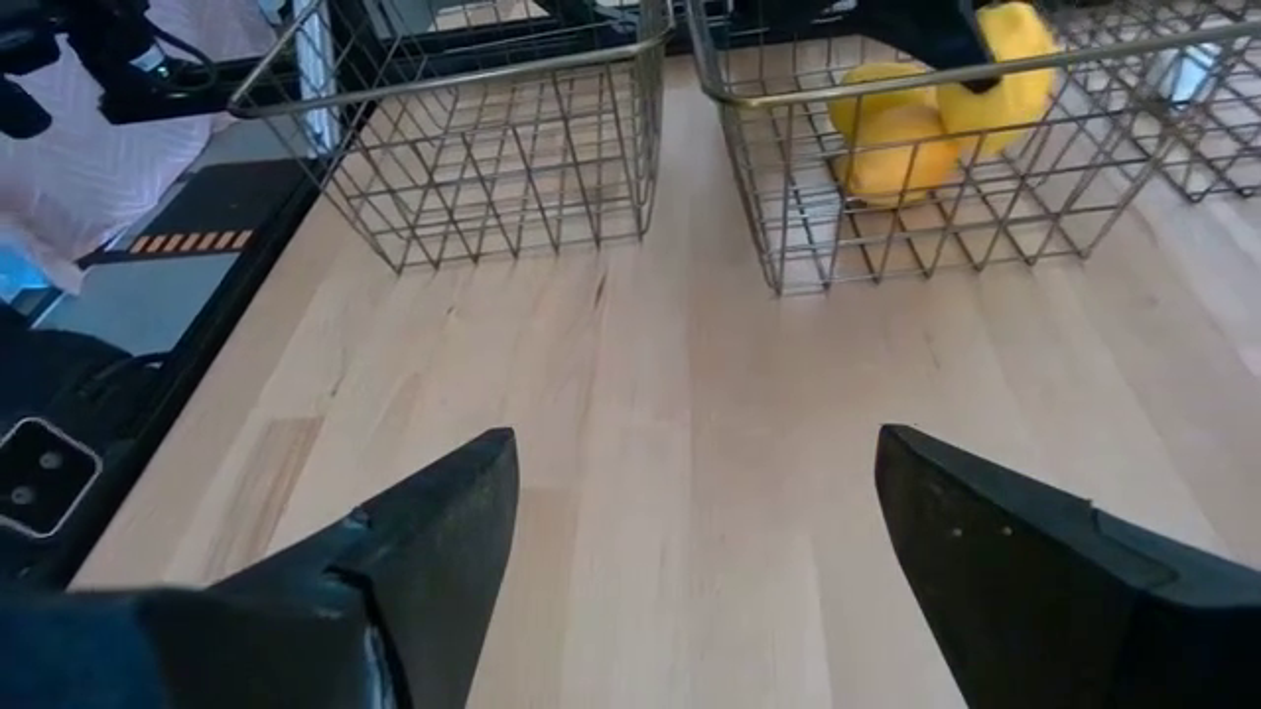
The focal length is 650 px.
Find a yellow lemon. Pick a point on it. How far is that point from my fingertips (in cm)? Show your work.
Where the fingertips would meet: pixel (694, 463), depth ≈ 10.9 cm
Yellow lemon: pixel (873, 176), depth ≈ 35.6 cm
Ahead = object depth - fingertip depth = 35.6 - 10.9 = 24.7 cm
Right of the fingertips ≈ 12.4 cm
Down from the fingertips ≈ -11.7 cm
Straight-line distance = √(ahead² + right² + down²) = √(24.7² + 12.4² + (-11.7)²) = 30.0 cm
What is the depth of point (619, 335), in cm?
33.6
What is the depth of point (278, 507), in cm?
29.6
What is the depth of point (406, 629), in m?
0.070
